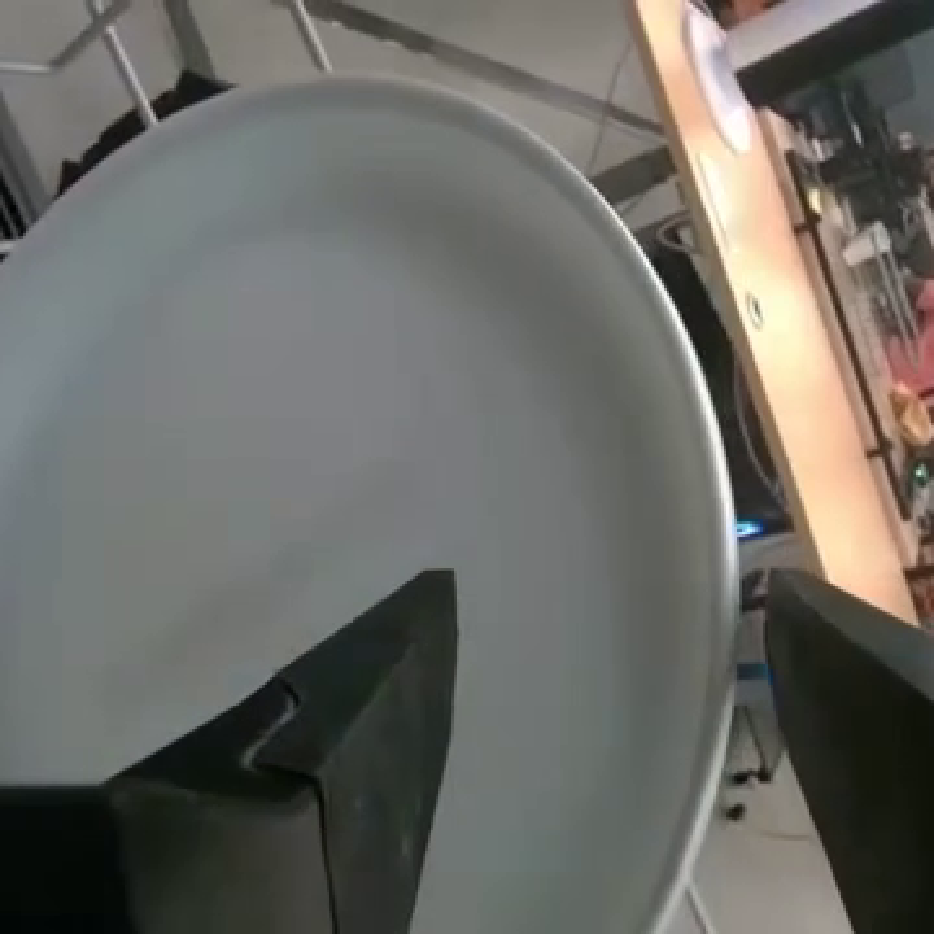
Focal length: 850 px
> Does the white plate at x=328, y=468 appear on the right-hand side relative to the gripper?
no
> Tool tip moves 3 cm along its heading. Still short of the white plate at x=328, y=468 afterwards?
yes
